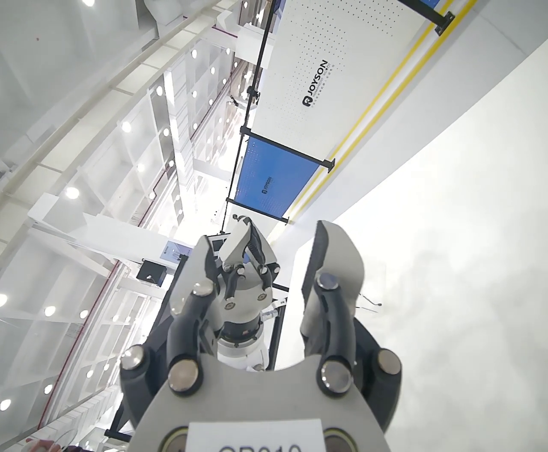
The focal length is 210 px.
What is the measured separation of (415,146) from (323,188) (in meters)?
1.09

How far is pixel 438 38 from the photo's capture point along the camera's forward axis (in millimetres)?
1179

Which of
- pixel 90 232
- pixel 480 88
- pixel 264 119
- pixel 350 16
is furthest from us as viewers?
pixel 90 232

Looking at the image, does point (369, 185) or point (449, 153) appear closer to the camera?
point (449, 153)

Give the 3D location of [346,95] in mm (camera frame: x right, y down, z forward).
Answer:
(616, -976, 1536)

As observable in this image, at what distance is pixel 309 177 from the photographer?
2.15 meters

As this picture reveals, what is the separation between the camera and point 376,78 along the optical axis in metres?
1.42

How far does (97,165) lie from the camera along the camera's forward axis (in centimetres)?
369.8

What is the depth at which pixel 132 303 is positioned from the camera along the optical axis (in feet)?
18.11

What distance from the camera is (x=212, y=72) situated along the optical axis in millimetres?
6194

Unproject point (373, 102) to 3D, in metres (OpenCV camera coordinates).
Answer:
(0.829, -0.928, 1.538)

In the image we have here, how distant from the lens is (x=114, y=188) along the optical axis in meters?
4.15

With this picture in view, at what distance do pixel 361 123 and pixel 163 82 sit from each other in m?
5.07

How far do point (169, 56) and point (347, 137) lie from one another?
182.02 inches

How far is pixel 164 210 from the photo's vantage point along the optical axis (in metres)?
5.99

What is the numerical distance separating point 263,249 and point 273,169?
2.05m

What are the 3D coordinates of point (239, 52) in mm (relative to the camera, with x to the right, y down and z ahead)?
(-686, -4576, 5359)

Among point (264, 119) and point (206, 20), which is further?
point (206, 20)

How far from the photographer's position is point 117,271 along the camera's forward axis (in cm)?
456.2

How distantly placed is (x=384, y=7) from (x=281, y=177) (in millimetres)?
1493

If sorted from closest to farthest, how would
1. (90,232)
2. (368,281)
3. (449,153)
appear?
(449,153) → (368,281) → (90,232)

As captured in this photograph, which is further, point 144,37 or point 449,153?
point 144,37

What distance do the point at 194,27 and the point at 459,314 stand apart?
7.01 m
